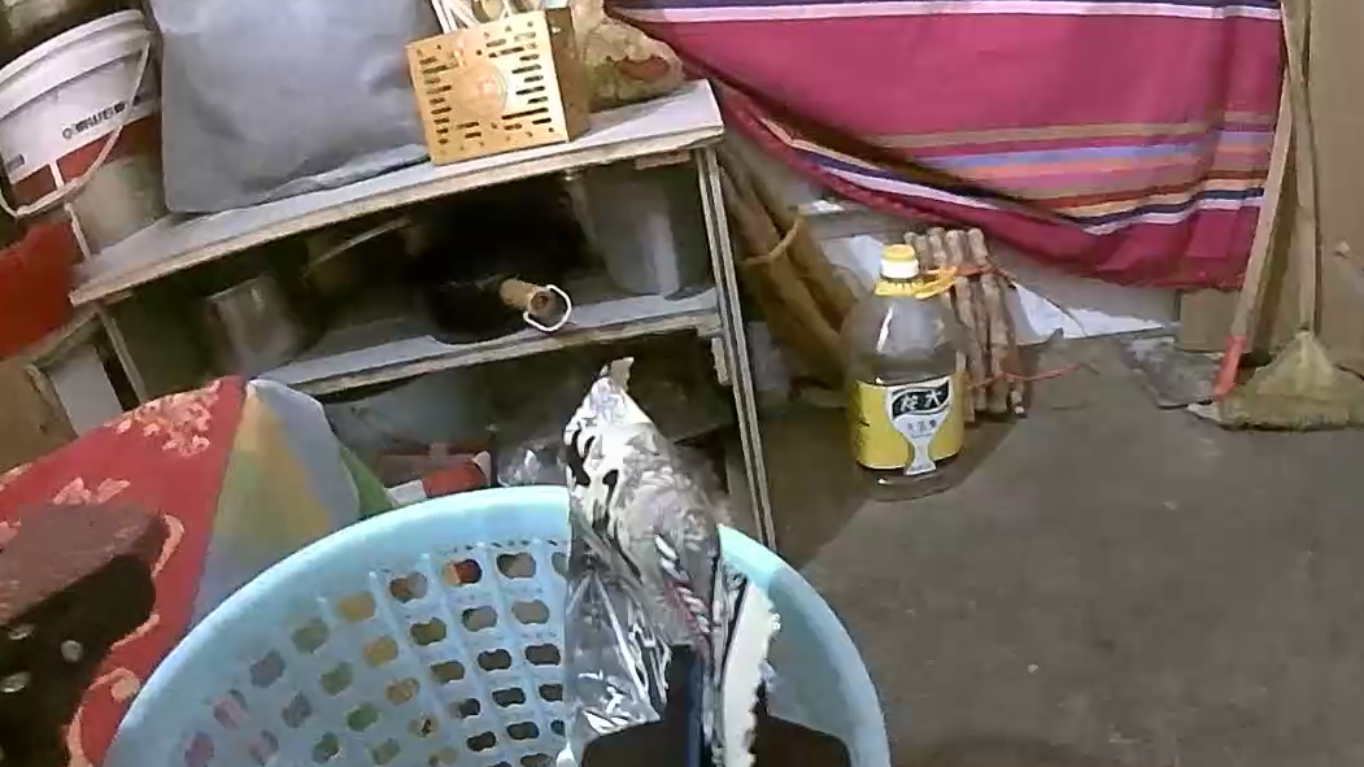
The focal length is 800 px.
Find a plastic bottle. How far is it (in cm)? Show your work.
Position in the image: (903, 345)
Endpoints: (847, 373), (964, 367)
Apparent size = √((964 − 847)² + (373 − 367)²) = 117 px
Physical size ≈ 15.5 cm
Distance = focal length × physical size ÷ apparent size = 800 × 15.5 ÷ 117 = 106.0 cm
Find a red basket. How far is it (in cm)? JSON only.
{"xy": [39, 269], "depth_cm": 69.5}
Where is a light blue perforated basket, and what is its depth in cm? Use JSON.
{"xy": [370, 702], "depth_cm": 31.0}
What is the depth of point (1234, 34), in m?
0.95
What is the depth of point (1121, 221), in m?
1.12
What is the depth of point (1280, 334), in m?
1.12
